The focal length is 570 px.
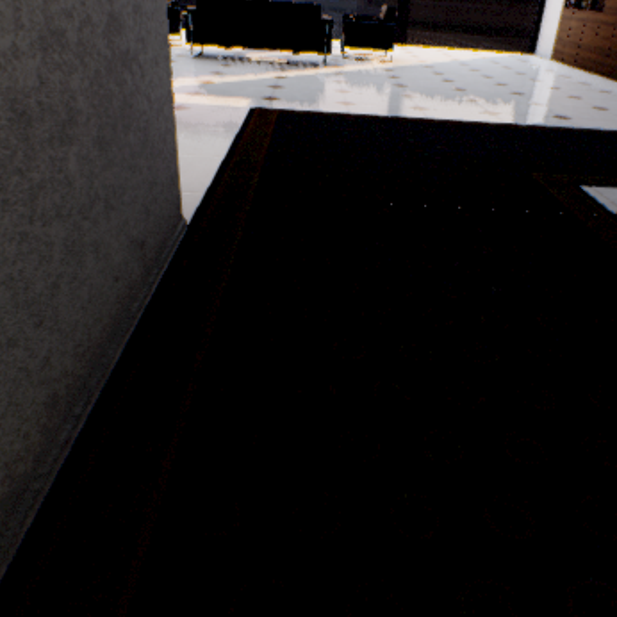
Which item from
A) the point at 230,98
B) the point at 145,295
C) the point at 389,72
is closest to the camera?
the point at 145,295

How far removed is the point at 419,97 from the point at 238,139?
3.05 metres

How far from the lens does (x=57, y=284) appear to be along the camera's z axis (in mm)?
1345

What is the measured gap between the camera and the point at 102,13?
155cm

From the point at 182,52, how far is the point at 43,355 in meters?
8.44

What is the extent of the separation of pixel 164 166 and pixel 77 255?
917 mm

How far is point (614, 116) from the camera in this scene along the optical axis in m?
5.98

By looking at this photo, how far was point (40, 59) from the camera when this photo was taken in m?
1.21

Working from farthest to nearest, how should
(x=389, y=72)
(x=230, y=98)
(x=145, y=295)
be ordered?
(x=389, y=72) > (x=230, y=98) > (x=145, y=295)

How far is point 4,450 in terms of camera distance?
1.14 meters

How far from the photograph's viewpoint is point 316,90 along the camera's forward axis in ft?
20.9

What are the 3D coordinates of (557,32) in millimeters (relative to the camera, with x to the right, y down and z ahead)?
(5011, -5530, 11056)

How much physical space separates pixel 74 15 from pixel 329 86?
5.67m

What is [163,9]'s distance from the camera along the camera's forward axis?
7.02 feet

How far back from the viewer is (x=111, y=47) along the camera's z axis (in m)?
1.62

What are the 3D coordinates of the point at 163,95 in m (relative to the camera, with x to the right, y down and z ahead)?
(-0.54, -0.81, 2.19)

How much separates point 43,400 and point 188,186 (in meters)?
2.13

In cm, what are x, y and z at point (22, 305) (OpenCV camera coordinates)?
(-57, -1, 118)

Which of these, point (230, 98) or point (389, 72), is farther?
point (389, 72)

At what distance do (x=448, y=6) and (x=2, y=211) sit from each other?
70434 mm

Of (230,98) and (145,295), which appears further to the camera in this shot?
(230,98)

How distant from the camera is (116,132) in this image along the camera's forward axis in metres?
1.70
